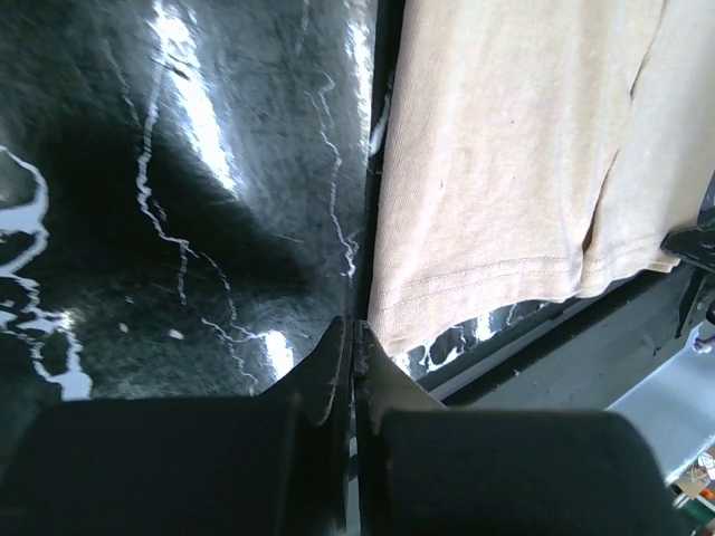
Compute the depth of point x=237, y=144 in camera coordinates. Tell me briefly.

Somewhere near 0.119 m.

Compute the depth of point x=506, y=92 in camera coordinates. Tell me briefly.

Somewhere near 0.158 m.

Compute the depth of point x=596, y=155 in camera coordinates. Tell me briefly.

Somewhere near 0.199 m.

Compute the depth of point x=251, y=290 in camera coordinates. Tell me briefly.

Somewhere near 0.142 m.

